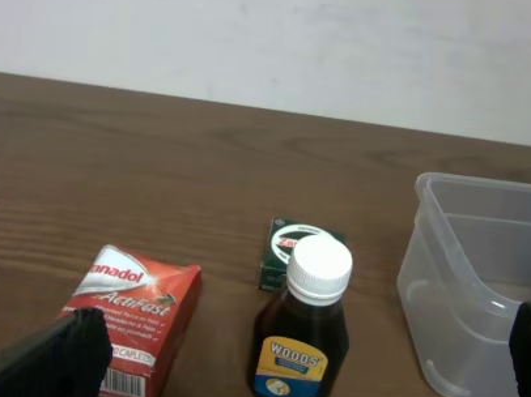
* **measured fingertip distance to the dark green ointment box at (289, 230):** 9.8 in
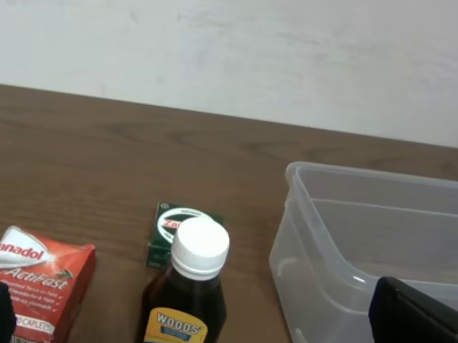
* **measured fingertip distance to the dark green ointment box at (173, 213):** 9.8 in
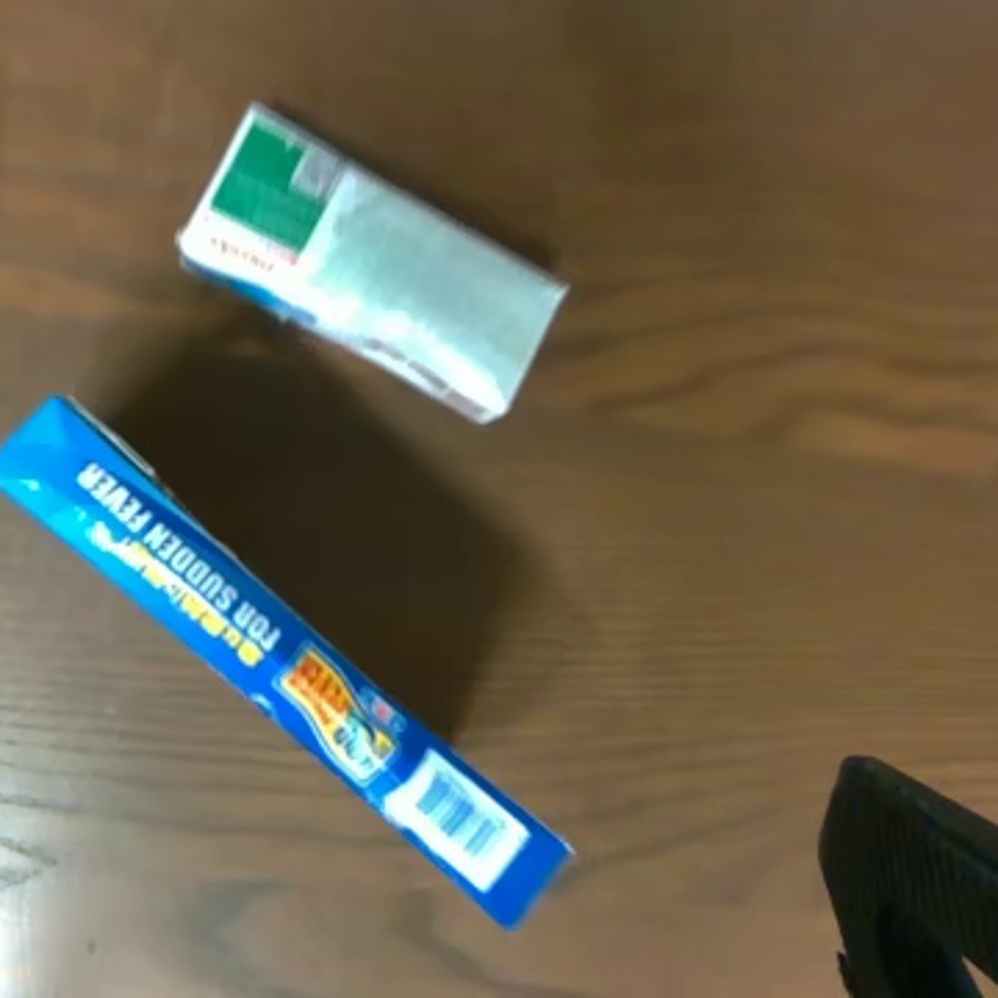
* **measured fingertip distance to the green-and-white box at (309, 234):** 8.8 in
